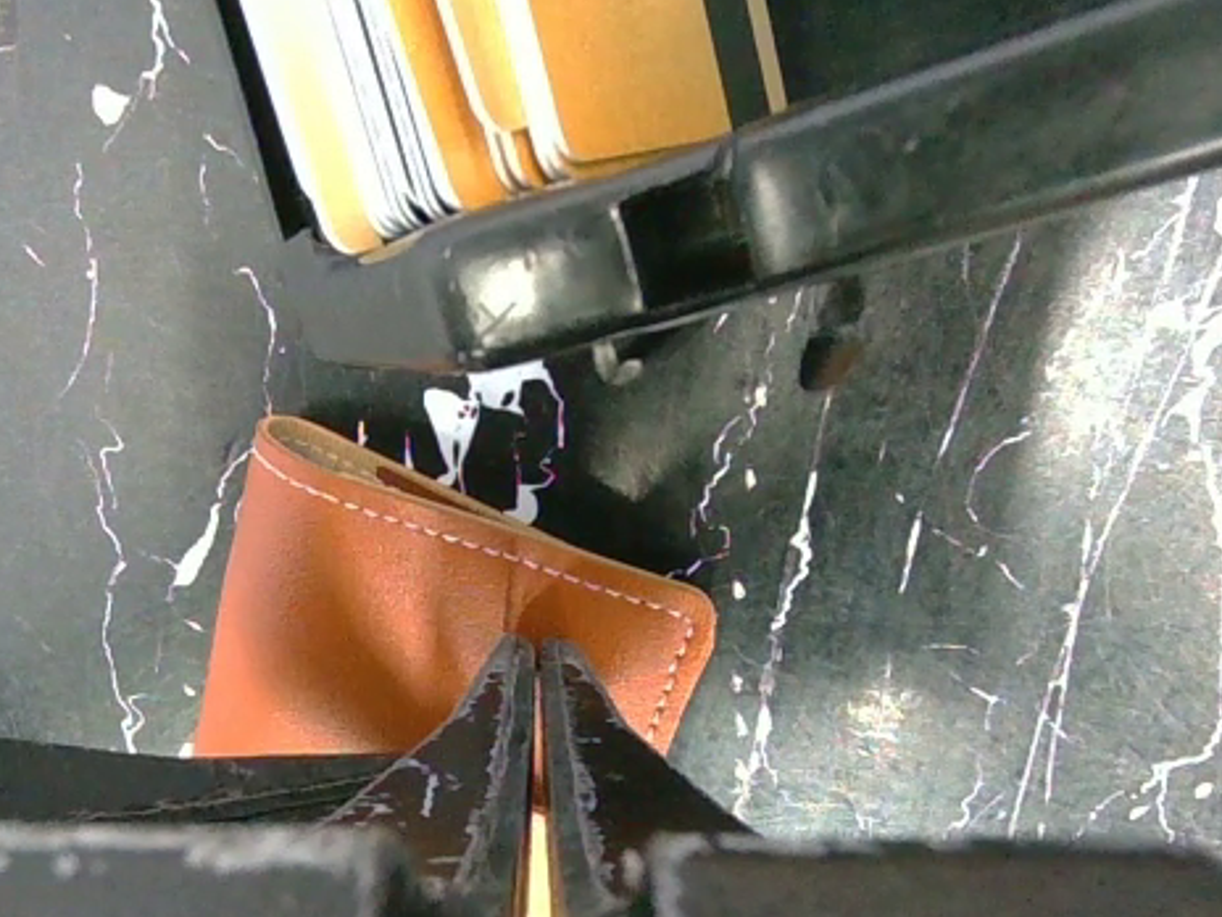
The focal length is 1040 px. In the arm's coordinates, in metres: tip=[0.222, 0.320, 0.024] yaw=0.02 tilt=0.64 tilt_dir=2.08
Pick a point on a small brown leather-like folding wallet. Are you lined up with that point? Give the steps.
Small brown leather-like folding wallet: pixel (370, 591)
Spot straight below the gripper: (540, 672)
Offset right in the picture ≈ -0.027 m
Offset up in the picture ≈ 0.010 m
Picture right, in the arm's axes = (cos(yaw), sin(yaw)) = (cos(0.02), sin(0.02)) = (1.000, 0.020)
Picture up, in the arm's axes = (-sin(yaw), cos(yaw)) = (-0.020, 1.000)
Move = offset right × picture right + offset up × picture up = -0.027 × (1.000, 0.020) + 0.010 × (-0.020, 1.000) = (-0.027, 0.009) m
New position = tip + move = (0.222, 0.320) + (-0.027, 0.009) = (0.195, 0.329) m
Distance to move = √((-0.027)² + 0.009²) = 0.028 m
Lined up (within 0.02 m)? 0.028 ≥ 0.02, so no
